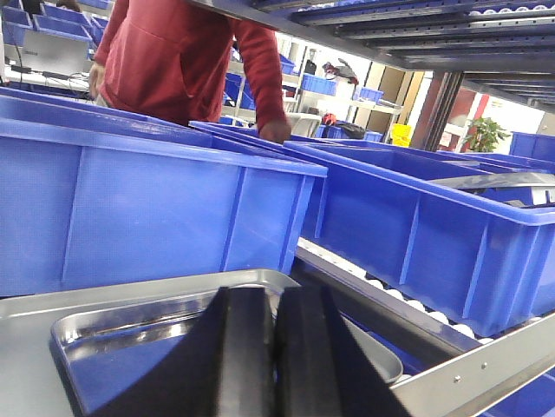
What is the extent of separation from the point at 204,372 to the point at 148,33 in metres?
1.403

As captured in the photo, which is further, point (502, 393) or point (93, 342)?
point (502, 393)

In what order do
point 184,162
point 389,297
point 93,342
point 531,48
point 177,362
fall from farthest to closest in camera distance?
1. point 531,48
2. point 389,297
3. point 184,162
4. point 93,342
5. point 177,362

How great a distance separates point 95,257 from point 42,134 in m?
0.145

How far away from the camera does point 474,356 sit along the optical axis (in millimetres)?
474

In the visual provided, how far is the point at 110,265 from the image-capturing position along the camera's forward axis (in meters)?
0.479

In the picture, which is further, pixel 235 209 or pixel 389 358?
pixel 235 209

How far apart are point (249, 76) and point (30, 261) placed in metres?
1.009

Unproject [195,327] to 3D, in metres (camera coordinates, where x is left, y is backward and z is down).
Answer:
(0.015, -0.093, 0.029)

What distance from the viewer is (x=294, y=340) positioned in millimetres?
88

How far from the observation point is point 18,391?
32.2cm

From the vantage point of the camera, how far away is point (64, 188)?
427 mm

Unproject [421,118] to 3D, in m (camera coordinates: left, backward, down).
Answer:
(-0.517, -1.427, -0.236)

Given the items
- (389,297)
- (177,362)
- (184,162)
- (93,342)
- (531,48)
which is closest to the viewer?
(177,362)

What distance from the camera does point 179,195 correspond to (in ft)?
1.664

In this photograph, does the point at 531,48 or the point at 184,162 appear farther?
the point at 531,48

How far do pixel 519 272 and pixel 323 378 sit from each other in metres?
0.578

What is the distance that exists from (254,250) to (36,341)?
0.300 metres

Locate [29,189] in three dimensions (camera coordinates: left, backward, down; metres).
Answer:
(0.222, -0.409, 0.000)

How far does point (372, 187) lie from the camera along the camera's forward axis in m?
0.681

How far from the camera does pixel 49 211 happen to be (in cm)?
42.6

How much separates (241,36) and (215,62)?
132 mm

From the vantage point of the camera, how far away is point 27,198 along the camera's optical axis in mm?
411
